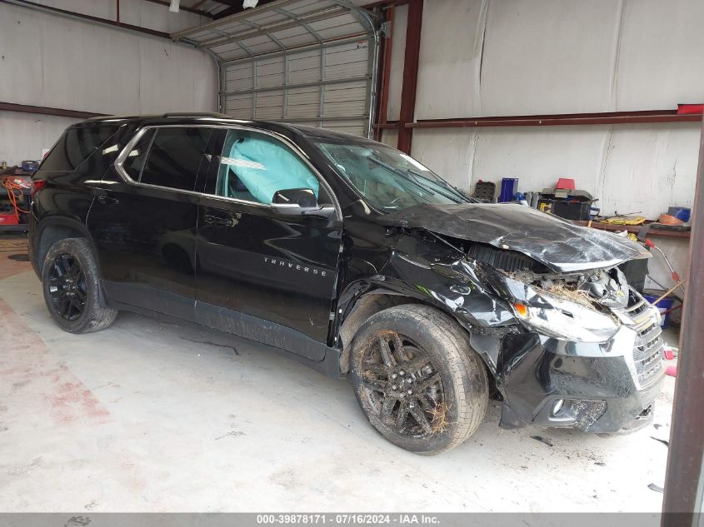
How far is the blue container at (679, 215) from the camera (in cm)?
594.9
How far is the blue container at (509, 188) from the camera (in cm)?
744.1
